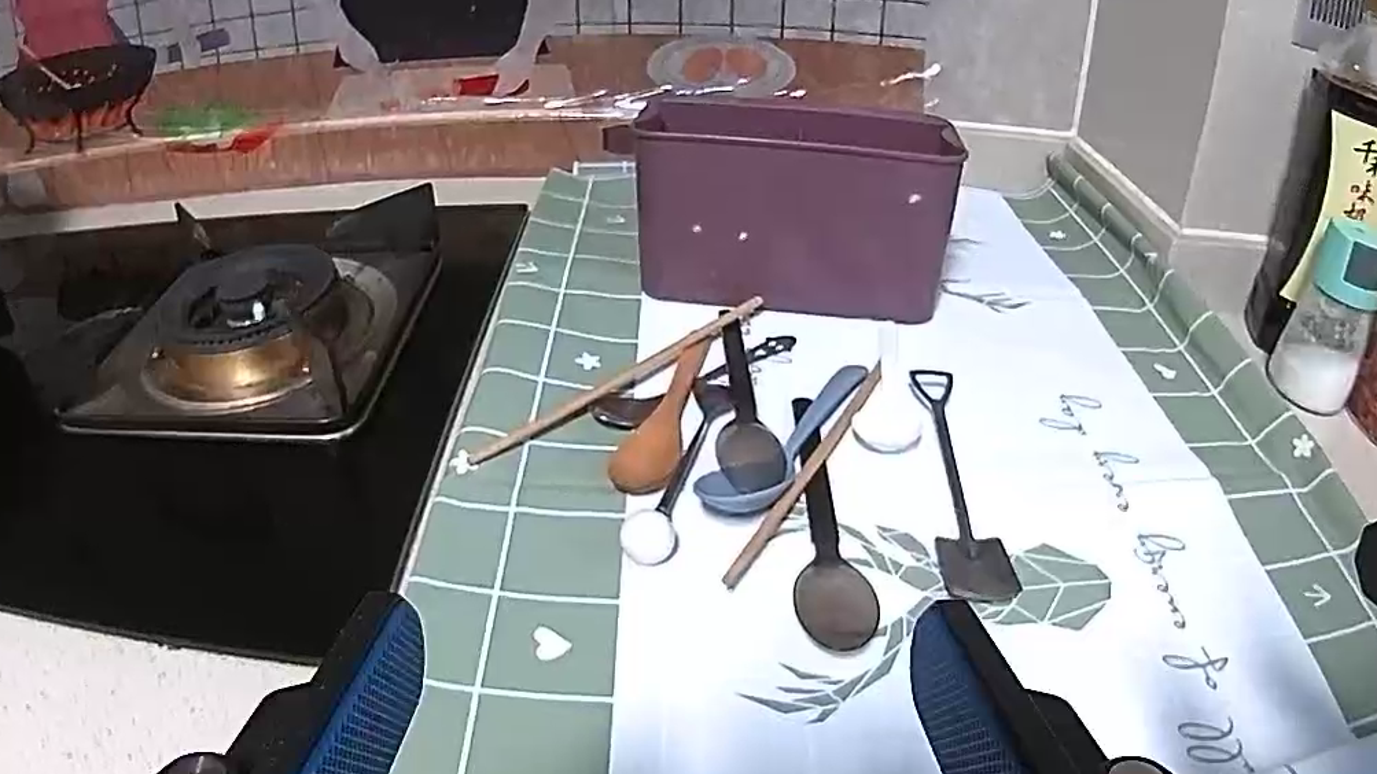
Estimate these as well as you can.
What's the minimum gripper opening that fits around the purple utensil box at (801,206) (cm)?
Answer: 18.0 cm.
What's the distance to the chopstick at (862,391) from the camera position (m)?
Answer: 0.433 m.
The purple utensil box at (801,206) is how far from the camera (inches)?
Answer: 18.2 in.
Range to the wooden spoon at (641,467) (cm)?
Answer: 37.5 cm.
